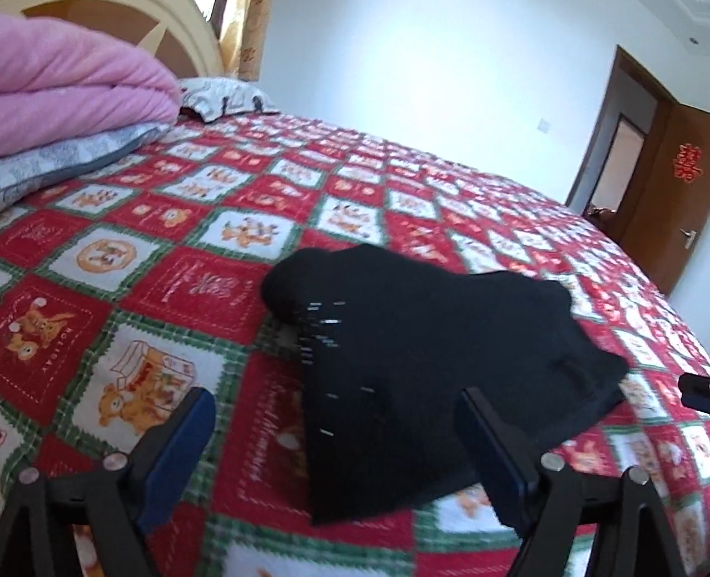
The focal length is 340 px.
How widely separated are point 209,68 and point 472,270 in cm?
141.8

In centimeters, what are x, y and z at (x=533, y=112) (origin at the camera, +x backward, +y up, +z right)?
(-193.1, 124.2, 127.9)

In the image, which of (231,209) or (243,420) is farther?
(231,209)

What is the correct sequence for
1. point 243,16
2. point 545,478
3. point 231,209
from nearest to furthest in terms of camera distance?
point 545,478
point 231,209
point 243,16

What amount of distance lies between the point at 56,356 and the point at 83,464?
7.1 cm

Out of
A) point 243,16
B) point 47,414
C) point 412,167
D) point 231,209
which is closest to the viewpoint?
point 47,414

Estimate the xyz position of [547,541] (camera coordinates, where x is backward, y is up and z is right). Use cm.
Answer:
(-4.4, -4.8, 3.9)

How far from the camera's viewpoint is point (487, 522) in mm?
137

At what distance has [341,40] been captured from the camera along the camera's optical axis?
1744 millimetres

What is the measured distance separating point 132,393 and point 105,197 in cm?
26.7

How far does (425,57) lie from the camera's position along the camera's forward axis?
5.886 ft

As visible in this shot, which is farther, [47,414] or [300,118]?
[300,118]

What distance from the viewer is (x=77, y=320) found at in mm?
159

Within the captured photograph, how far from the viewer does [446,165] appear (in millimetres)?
1158

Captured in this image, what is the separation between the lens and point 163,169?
39.7cm

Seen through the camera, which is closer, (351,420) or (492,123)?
(351,420)

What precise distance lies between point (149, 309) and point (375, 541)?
0.19m

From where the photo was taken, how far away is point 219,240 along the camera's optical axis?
28.2 centimetres

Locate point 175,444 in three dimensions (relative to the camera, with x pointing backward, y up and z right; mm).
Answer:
(-74, -41, -47)

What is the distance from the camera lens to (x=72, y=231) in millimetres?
225

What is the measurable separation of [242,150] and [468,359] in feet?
1.76

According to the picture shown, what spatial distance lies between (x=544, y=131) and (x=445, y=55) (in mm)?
887

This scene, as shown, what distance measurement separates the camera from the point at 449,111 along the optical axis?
198.4 centimetres
